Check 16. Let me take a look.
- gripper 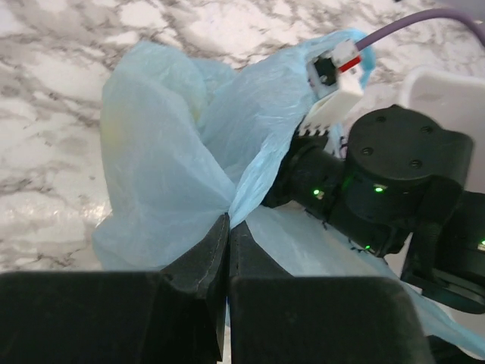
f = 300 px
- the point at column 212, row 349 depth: 7.1 cm
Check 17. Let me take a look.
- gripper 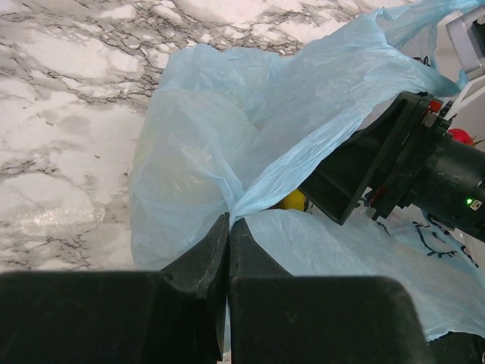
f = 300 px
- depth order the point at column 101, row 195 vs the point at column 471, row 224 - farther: The point at column 101, row 195
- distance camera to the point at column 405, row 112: 17.8 cm
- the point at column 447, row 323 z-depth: 21.2 cm
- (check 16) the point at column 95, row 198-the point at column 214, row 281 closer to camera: The point at column 214, row 281
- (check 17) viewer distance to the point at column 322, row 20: 46.8 cm
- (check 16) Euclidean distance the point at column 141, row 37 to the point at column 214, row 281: 38.2 cm
